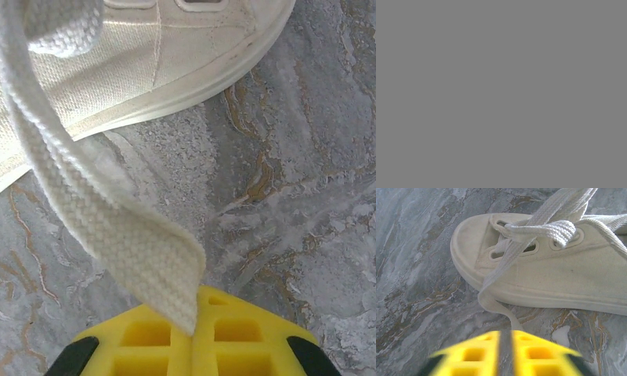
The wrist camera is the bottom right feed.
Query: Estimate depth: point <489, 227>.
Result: 0.166 m
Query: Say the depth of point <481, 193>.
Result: 0.260 m
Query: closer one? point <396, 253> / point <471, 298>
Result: Point <471, 298>
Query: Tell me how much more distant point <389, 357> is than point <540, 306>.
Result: 0.034 m
